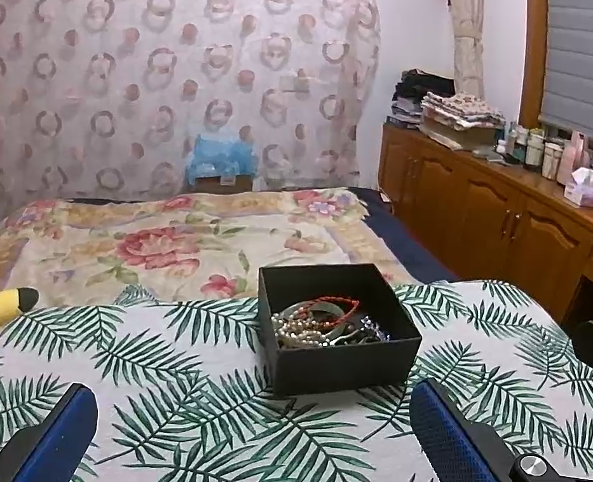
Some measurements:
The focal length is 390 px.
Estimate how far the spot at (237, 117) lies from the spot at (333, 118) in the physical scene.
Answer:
around 0.55 m
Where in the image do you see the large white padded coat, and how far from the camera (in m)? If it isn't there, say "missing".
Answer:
missing
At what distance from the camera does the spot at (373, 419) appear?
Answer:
around 0.30 m
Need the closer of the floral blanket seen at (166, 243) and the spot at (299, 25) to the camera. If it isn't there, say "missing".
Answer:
the floral blanket seen at (166, 243)
